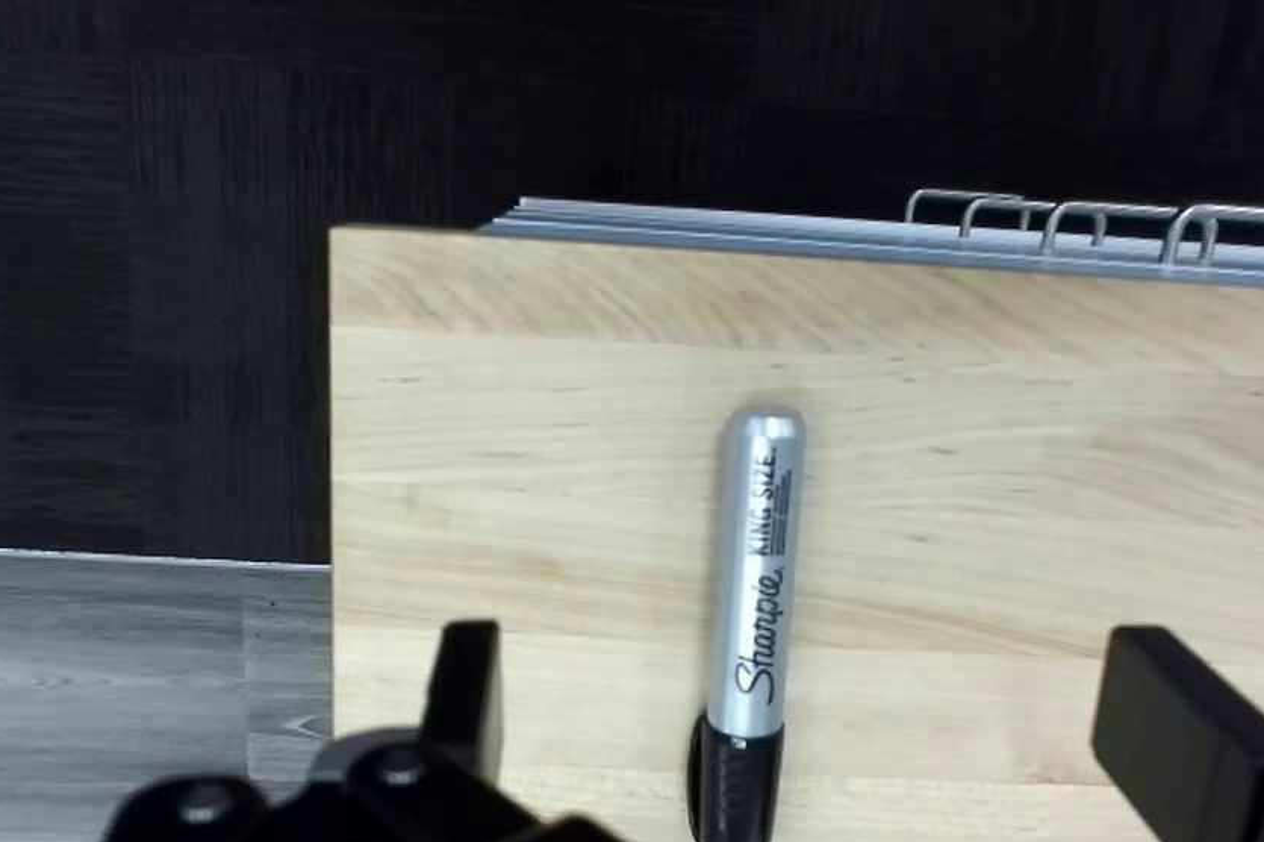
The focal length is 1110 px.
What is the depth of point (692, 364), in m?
0.296
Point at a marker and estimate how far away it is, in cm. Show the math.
Position in the image: (753, 570)
Endpoints: (713, 642), (788, 649)
Apparent size = sqrt((788 - 713)^2 + (649 - 642)^2) = 75 px
Real size ≈ 2.0 cm
Distance from the camera = focal length * real size / apparent size = 1110 * 2.0 / 75 = 29.6 cm
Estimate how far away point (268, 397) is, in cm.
114.1
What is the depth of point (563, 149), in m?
1.079
